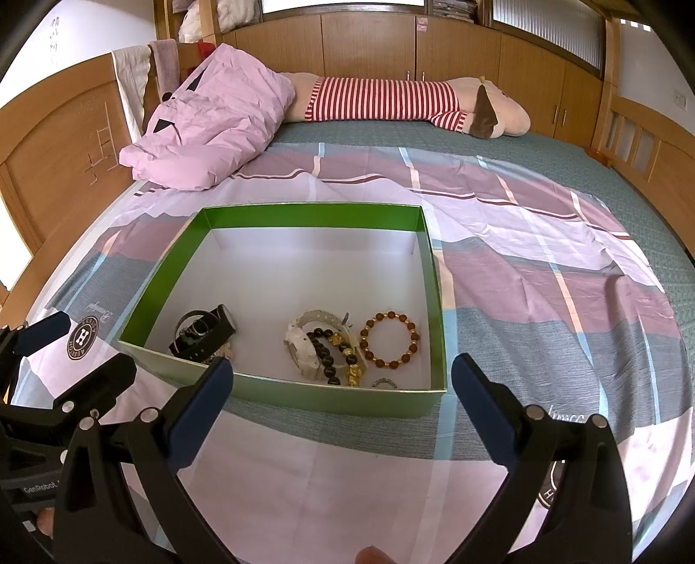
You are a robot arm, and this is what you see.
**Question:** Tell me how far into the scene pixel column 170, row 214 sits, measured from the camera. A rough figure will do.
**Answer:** 442 millimetres

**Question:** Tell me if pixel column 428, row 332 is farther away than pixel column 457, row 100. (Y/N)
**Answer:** N

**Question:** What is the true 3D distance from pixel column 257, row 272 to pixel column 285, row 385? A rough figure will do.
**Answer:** 194 millimetres

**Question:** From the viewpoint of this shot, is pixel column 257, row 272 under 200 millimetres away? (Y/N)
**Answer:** N

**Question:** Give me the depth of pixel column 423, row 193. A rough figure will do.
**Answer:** 439 millimetres

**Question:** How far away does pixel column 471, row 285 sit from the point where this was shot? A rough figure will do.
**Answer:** 290 millimetres

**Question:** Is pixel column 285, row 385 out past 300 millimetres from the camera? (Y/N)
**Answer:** N

